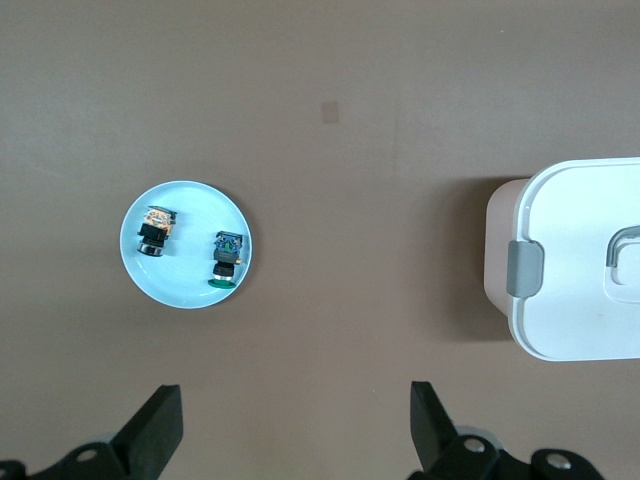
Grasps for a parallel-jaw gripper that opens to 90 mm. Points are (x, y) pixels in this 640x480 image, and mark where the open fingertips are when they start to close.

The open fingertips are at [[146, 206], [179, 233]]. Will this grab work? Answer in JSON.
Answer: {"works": true}

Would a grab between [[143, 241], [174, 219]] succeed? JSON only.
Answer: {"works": false, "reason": "too_narrow"}

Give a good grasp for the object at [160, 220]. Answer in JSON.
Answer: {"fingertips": [[137, 224], [180, 236]]}

